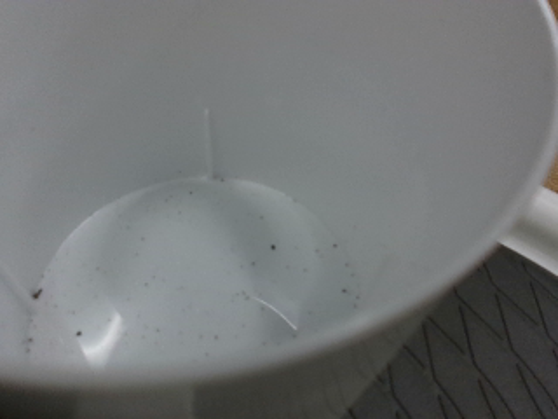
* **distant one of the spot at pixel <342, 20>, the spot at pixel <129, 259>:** The spot at pixel <129, 259>.
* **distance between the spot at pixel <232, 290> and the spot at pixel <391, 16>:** 6.4 cm.
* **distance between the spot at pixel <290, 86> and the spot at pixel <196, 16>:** 2.1 cm.
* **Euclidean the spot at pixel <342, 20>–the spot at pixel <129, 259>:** 6.6 cm.
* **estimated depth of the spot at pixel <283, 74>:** 10.1 cm.
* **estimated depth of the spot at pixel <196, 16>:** 9.3 cm.
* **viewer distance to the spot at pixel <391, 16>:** 7.9 cm.
